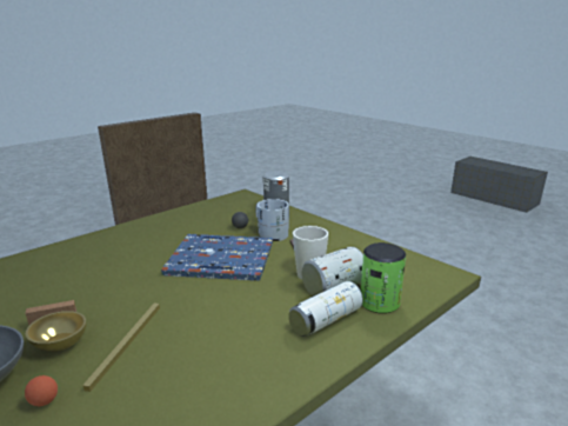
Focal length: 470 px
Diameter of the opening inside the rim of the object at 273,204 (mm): 69
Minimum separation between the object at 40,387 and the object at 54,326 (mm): 69
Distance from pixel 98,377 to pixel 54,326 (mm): 160
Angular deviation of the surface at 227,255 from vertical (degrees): 90
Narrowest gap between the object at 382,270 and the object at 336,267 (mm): 16
